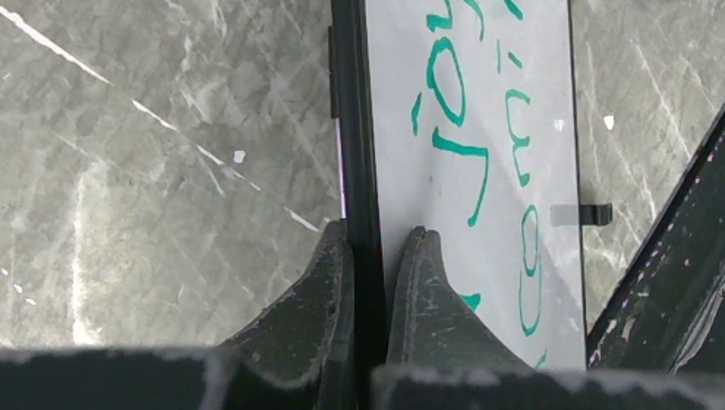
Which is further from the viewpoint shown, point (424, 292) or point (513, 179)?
point (513, 179)

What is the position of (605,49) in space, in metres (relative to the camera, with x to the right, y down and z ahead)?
(0.165, -0.106, 0.411)

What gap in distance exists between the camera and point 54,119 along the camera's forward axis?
0.33 metres

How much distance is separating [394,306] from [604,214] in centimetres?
32.1

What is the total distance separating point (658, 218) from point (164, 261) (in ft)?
1.06

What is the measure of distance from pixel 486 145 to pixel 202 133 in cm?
19.1

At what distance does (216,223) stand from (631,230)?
0.28 meters

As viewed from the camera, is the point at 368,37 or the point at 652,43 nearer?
the point at 368,37

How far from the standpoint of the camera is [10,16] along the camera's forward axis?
0.32 meters

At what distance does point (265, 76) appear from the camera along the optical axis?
1.160 ft

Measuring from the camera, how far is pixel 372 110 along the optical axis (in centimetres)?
12.9

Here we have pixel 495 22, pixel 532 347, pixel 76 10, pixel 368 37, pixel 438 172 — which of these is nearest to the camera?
pixel 368 37

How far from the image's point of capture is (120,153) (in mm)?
338

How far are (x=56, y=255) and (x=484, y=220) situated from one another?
23.6 centimetres

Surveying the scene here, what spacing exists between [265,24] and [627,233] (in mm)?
275

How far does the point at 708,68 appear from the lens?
0.43 metres

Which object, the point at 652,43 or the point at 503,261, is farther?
the point at 652,43

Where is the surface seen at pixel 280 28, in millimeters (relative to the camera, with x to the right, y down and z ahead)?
(-45, -99, 354)

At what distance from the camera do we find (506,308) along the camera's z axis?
0.22 metres

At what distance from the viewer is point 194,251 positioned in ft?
1.15

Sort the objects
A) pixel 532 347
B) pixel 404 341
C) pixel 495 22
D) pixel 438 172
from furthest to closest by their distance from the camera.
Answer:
pixel 532 347 → pixel 495 22 → pixel 438 172 → pixel 404 341

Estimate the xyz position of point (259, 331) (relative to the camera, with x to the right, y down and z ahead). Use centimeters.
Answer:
(-1.4, 1.7, 8.9)

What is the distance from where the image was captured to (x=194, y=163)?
347mm
